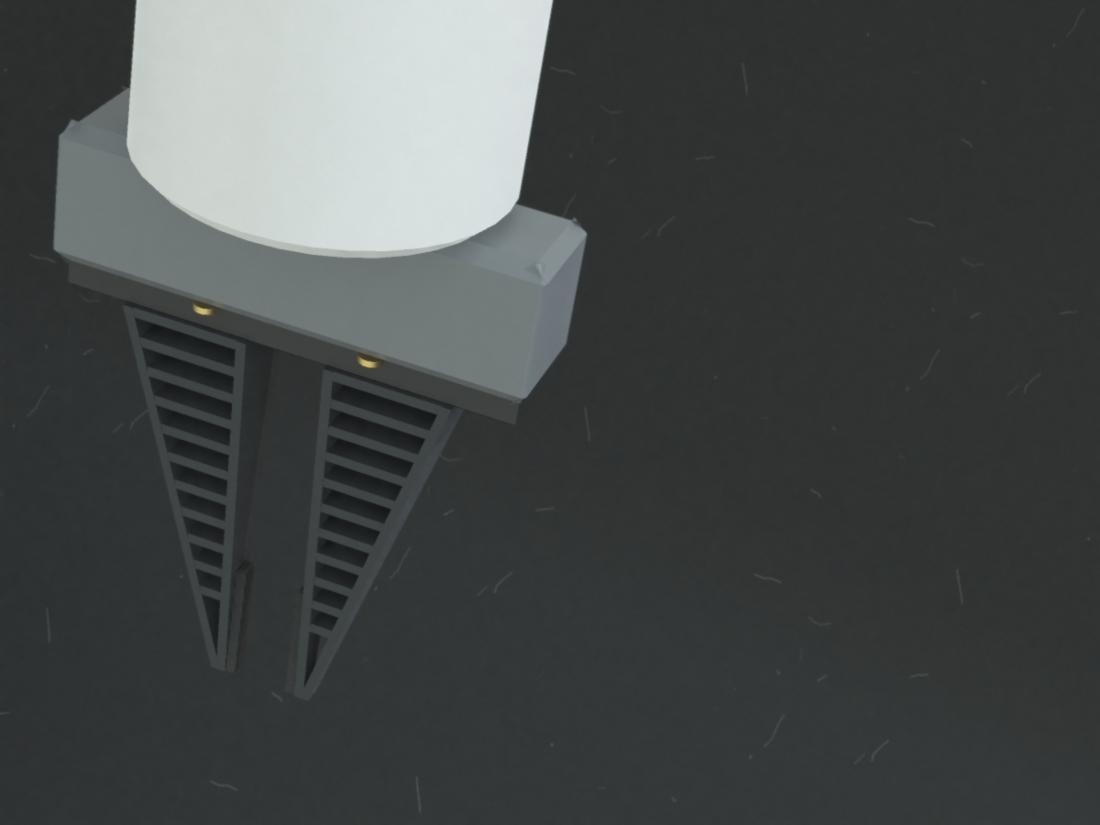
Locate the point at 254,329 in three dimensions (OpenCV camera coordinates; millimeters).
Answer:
(-56, -16, 420)

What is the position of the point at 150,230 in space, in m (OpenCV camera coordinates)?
(-0.074, -0.034, 0.413)

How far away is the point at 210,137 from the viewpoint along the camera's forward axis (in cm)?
37.2

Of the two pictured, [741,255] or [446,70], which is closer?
[446,70]

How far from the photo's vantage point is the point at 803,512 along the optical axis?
1.466 m

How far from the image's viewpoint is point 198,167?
37.6 cm

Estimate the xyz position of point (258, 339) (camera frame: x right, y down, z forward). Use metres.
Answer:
(-0.055, -0.014, 0.421)

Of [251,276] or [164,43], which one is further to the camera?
[251,276]

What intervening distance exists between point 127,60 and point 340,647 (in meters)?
0.435

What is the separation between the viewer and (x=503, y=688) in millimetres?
1442

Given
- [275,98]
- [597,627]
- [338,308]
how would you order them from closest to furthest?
[275,98]
[338,308]
[597,627]

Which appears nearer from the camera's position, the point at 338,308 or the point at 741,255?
the point at 338,308

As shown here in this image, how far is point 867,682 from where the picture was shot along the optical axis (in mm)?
1442

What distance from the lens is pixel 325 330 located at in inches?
16.16

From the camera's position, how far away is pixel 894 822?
1423 mm

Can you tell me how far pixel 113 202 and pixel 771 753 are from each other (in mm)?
1076

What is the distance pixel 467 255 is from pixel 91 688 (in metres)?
1.107

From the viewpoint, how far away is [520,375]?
401 millimetres

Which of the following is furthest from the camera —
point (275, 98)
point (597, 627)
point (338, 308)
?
point (597, 627)

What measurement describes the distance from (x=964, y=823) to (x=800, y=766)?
0.110 metres

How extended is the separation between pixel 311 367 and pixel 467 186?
1116 mm

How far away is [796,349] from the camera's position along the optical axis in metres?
1.490

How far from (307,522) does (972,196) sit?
0.501 metres
